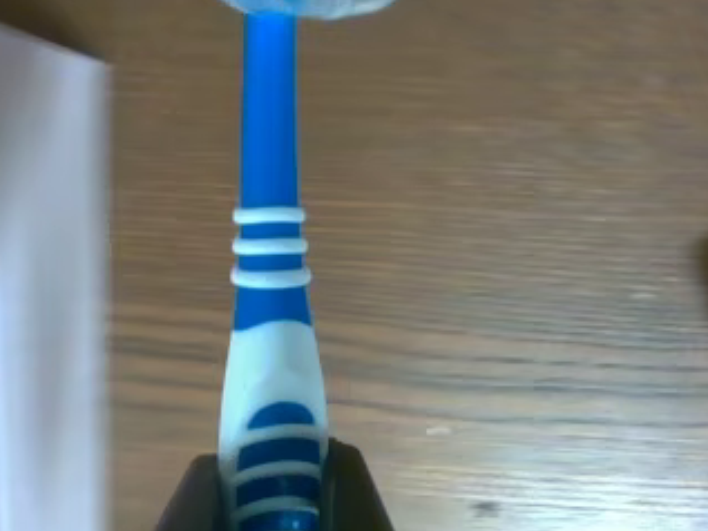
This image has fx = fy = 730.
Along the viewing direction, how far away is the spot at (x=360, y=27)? Approx. 8.7 in.
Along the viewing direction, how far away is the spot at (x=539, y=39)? Approx. 8.9 in.
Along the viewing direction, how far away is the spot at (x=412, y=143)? Approx. 9.0 in.
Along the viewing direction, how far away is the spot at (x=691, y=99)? Approx. 9.2 in.
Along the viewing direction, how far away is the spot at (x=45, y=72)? Approx. 6.7 in.
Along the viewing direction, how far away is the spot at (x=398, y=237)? Approx. 9.2 in.
